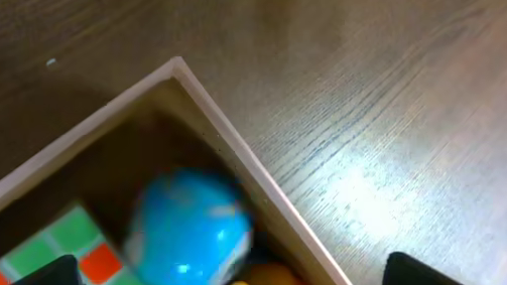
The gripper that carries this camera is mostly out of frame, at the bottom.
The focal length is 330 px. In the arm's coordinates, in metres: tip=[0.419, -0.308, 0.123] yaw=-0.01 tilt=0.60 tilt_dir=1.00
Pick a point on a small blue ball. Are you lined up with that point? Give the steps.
Small blue ball: at (186, 247)
Going straight down, the gripper lands at: (186, 229)
Gap right in the picture ≈ 0.000 m
Gap up in the picture ≈ -0.009 m
Picture right, in the arm's axes = (cos(yaw), sin(yaw)) = (cos(-0.01), sin(-0.01)) = (1.000, -0.010)
Picture up, in the arm's axes = (-sin(yaw), cos(yaw)) = (0.010, 1.000)
Move = gap right * picture right + gap up * picture up = 0.000 * (1.000, -0.010) + (-0.009) * (0.010, 1.000) = (0.000, -0.009) m
Target = tip + move = (0.419, -0.308) + (0.000, -0.009) = (0.419, -0.317) m
Distance to move = sqrt(0.000^2 + (-0.009)^2) = 0.009 m
Lined up (within 0.02 m)? 0.009 < 0.02, so yes
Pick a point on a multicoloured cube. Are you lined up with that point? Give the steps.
Multicoloured cube: at (72, 237)
Going straight down, the gripper lands at: (186, 229)
Gap right in the picture ≈ -0.051 m
Gap up in the picture ≈ -0.003 m
Picture right, in the arm's axes = (cos(yaw), sin(yaw)) = (cos(-0.01), sin(-0.01)) = (1.000, -0.010)
Picture up, in the arm's axes = (-sin(yaw), cos(yaw)) = (0.010, 1.000)
Move = gap right * picture right + gap up * picture up = -0.051 * (1.000, -0.010) + (-0.003) * (0.010, 1.000) = (-0.051, -0.002) m
Target = tip + move = (0.419, -0.308) + (-0.051, -0.002) = (0.368, -0.310) m
Distance to move = sqrt((-0.051)^2 + (-0.002)^2) = 0.051 m
Lined up (within 0.02 m)? 0.051 >= 0.02, so no
